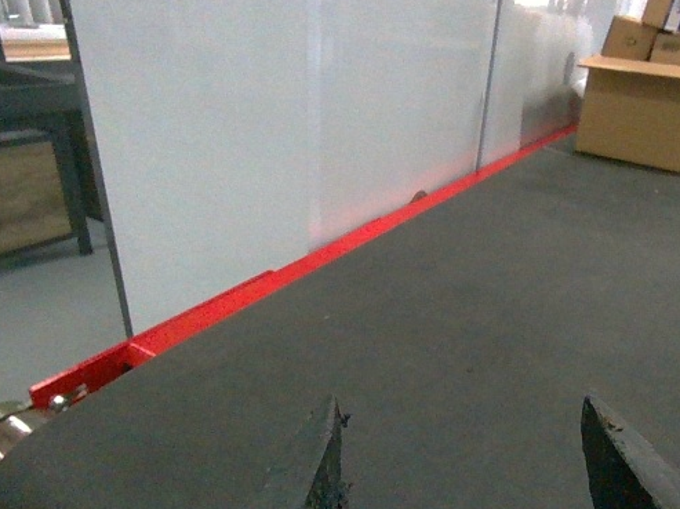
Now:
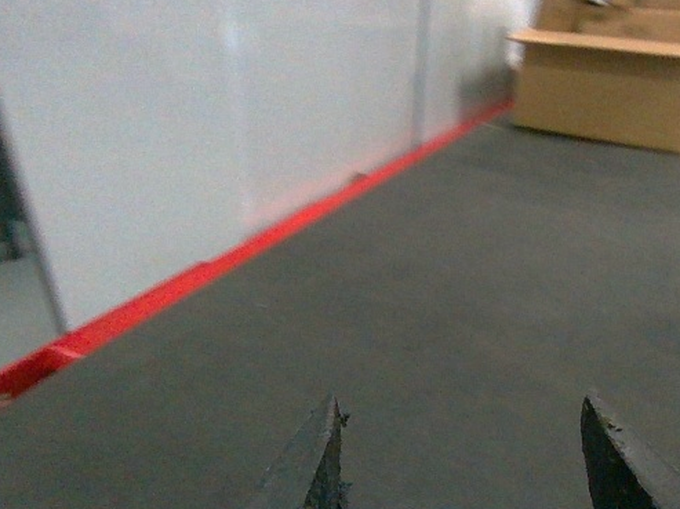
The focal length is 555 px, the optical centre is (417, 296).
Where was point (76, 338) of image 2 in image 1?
[152, 337]
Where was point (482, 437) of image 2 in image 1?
[544, 467]
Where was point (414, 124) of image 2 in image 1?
[478, 146]
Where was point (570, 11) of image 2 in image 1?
[642, 39]
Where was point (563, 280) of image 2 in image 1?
[628, 311]
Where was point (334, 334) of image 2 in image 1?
[396, 350]
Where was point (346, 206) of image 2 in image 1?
[409, 223]
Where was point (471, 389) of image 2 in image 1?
[533, 417]
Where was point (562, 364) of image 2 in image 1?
[627, 398]
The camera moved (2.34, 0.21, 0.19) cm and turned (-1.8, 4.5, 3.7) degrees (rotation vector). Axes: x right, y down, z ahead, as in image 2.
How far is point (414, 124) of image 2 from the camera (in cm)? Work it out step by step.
In image 1: (478, 146)
Lens distortion: small
With the camera's turn undone = (478, 146) rotated by (1.8, -4.5, -3.7) degrees = (424, 126)
Shift in x = 424 − 414 = 10 px
Pixels from centre = 424 − 417 = 7 px
Depth = (focal length × move right − pixels from centre × move ahead) ÷ shift = (555 × 2.34 − 7 × 0.19) ÷ 10 = (1298.7 − 1.33) ÷ 10 = 1297.37 ÷ 10 = 129.7 cm
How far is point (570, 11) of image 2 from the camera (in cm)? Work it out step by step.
In image 1: (642, 39)
Lens distortion: small
With the camera's turn undone = (642, 39) rotated by (1.8, -4.5, -3.7) degrees = (579, 12)
Shift in x = 579 − 570 = 9 px, too small to triangulate
Estimated depth ≈ 142.2 cm
